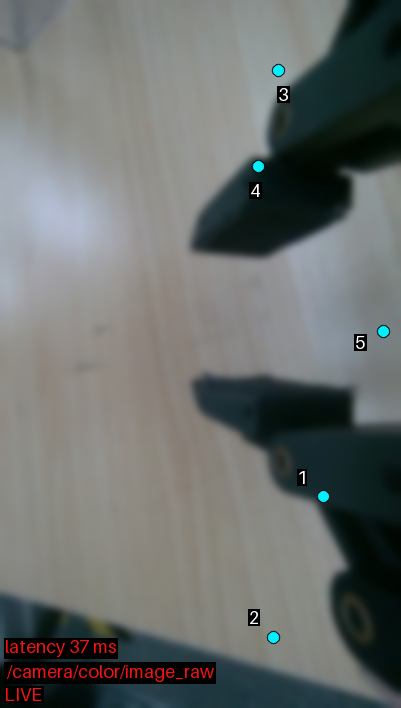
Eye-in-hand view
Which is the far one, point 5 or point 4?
Point 5 is further away.
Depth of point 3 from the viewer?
About 16.6 centimeters from the camera.
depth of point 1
It's roughly 6.1 centimeters from the lens.
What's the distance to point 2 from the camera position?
Close to 16.1 centimeters.
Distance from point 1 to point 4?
6.4 centimeters or so.
